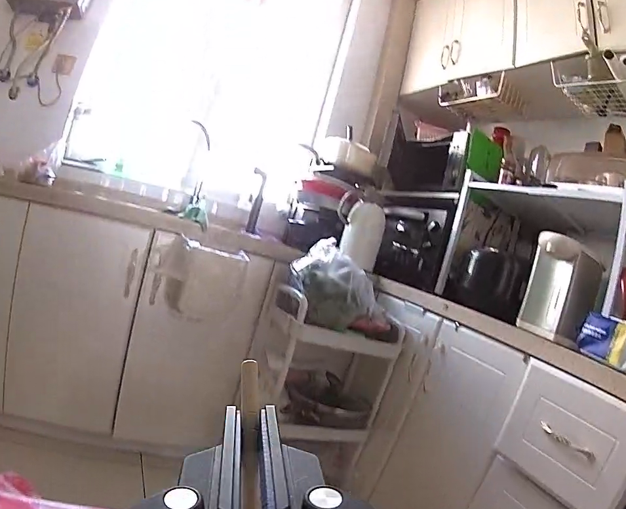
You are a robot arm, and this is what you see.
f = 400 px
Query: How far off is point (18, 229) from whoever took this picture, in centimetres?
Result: 88.3 centimetres
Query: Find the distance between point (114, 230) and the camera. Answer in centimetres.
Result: 100.3 centimetres
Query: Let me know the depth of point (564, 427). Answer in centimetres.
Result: 62.2 centimetres
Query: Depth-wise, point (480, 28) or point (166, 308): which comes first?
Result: point (166, 308)
